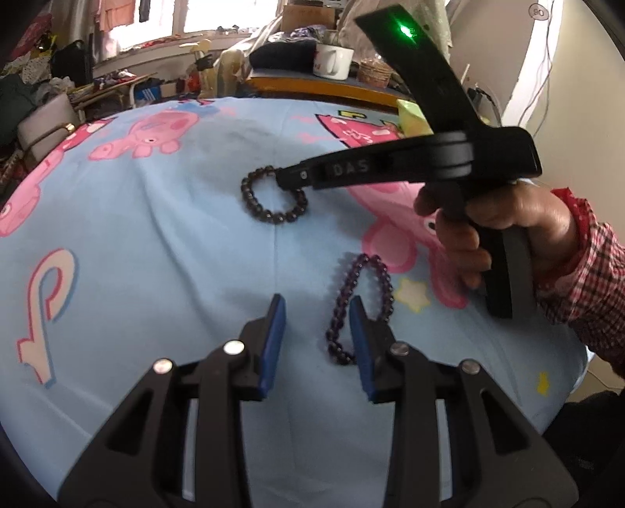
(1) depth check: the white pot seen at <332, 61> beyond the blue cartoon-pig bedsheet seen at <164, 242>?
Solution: yep
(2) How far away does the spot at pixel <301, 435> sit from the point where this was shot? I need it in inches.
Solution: 3.4 inches
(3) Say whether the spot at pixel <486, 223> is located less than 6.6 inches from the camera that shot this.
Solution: yep
